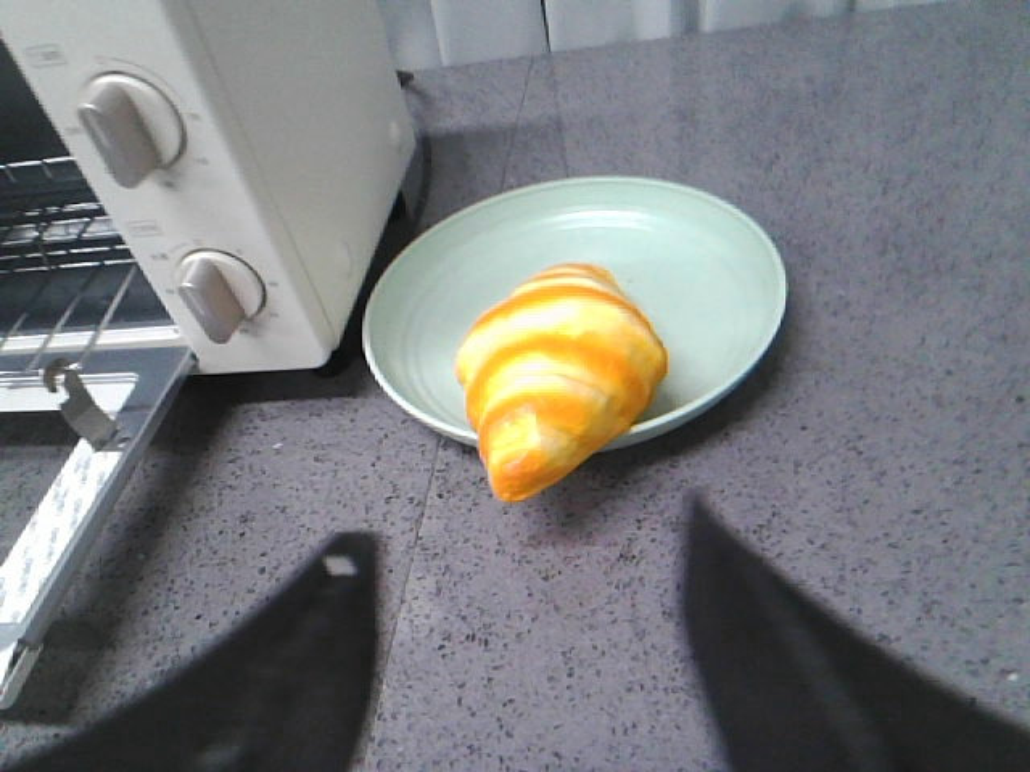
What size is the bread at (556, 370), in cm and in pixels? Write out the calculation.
Real size ≈ 7.6 cm
Opposite edges: (476, 430), (637, 310)
Size in pixels = √((637 − 476)² + (430 − 310)²) = 201 px
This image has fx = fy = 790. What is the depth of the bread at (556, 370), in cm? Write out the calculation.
Distance from the camera = focal length × real size / size in pixels = 790 × 7.6 / 201 = 29.9 cm
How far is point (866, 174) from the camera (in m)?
0.44
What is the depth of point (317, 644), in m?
0.09
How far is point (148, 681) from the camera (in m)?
0.29
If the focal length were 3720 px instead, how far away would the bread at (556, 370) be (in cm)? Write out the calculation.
Distance from the camera = focal length × real size / size in pixels = 3720 × 7.6 / 201 = 140.7 cm
